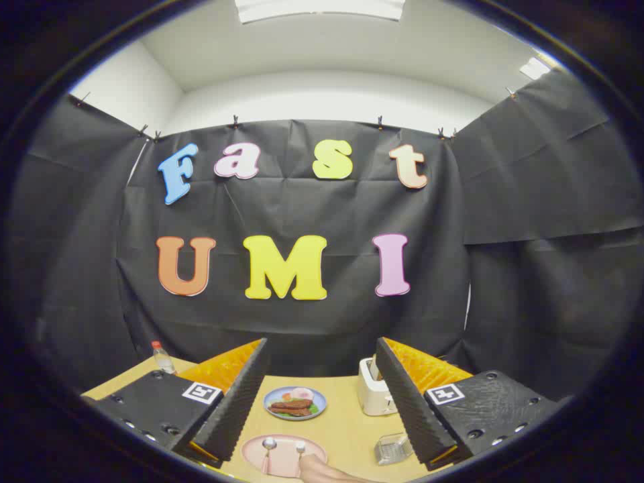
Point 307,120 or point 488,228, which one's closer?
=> Point 488,228 is the nearer one.
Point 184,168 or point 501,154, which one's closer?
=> Point 501,154 is the nearer one.
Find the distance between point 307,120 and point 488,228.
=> Estimated: 106.5 cm.
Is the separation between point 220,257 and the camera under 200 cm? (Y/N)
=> Y
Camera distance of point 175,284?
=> Estimated at 79.1 cm.
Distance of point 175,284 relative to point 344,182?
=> The distance is about 93.0 cm.
